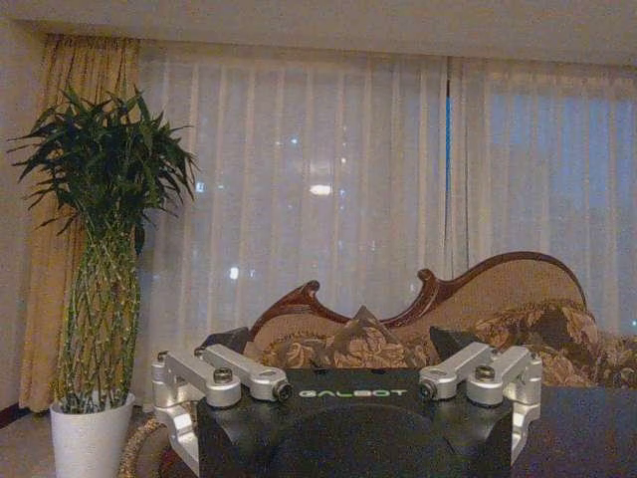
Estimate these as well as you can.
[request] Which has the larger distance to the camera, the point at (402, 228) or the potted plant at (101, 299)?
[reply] That's the point at (402, 228).
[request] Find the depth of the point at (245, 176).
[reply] Approximately 2.56 m.
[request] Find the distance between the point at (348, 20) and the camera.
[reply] Maybe 2.14 m.
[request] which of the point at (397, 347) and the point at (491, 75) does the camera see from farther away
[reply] Probably the point at (491, 75).
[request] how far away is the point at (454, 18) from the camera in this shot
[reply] 2.07 m, roughly.
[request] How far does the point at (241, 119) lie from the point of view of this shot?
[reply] About 2.57 m.
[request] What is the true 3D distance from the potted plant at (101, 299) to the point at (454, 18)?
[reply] Looks like 2.26 m.
